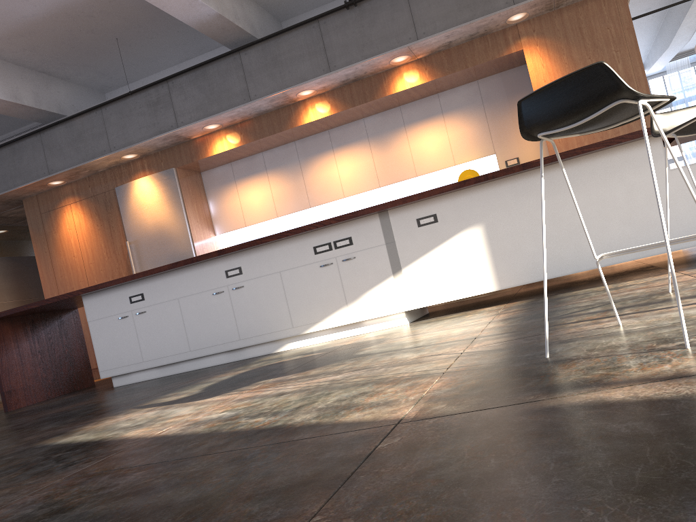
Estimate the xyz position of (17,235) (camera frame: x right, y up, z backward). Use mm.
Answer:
(-5842, 634, -9867)

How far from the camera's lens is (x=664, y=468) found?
0.86 metres

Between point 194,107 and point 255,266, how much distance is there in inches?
115

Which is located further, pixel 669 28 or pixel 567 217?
pixel 669 28

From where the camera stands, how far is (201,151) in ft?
25.0

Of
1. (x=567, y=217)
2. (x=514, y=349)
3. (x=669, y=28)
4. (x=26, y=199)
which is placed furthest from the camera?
(x=669, y=28)

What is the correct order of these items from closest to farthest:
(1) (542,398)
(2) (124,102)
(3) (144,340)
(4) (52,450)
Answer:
(1) (542,398) < (4) (52,450) < (3) (144,340) < (2) (124,102)

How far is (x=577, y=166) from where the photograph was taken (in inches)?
169

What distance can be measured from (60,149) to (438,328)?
6.19m

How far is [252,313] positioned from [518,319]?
8.64ft

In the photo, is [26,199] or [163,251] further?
[26,199]

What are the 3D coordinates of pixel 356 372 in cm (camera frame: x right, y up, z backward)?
(-8, -44, -265)

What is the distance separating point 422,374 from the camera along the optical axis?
2192 millimetres

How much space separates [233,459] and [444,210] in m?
3.32

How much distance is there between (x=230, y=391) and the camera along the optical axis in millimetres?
3082

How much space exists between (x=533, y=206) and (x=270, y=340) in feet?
7.89

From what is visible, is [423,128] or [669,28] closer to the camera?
[423,128]

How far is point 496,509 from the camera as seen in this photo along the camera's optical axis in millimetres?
859

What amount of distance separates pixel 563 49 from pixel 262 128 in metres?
3.55

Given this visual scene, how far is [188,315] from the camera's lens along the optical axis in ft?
17.5

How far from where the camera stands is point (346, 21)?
6.45 m

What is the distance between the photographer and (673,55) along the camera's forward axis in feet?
41.2

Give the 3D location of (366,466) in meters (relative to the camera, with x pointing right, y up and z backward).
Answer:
(-0.01, -0.39, -1.22)
